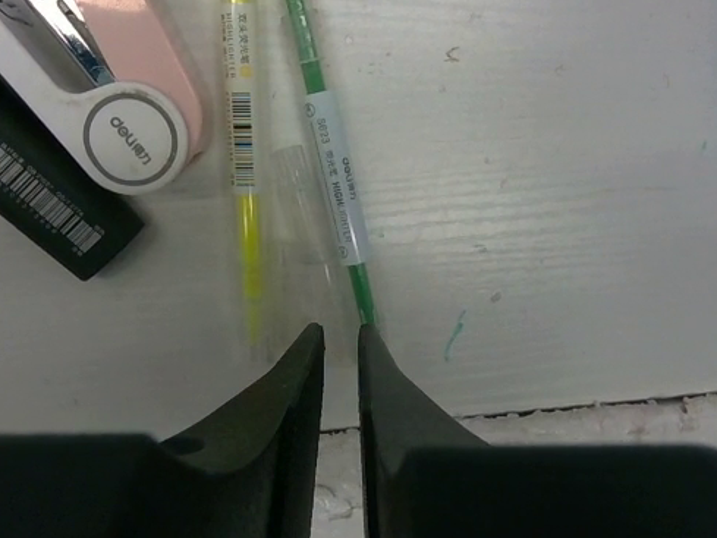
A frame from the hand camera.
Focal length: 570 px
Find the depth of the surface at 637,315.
about 18.6 cm

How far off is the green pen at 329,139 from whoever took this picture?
about 15.9 cm

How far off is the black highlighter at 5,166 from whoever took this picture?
about 14.2 cm

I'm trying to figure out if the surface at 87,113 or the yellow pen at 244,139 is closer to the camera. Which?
the surface at 87,113

